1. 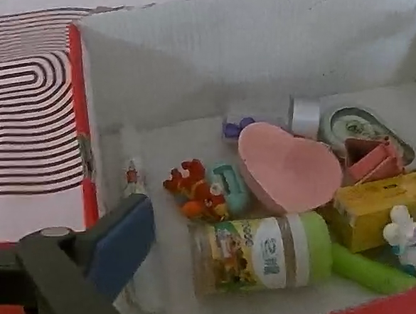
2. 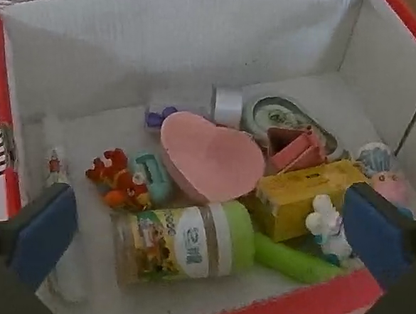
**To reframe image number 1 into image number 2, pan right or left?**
right

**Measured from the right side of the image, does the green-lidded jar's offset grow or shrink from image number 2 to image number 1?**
shrink

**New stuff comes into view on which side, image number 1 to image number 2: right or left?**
right

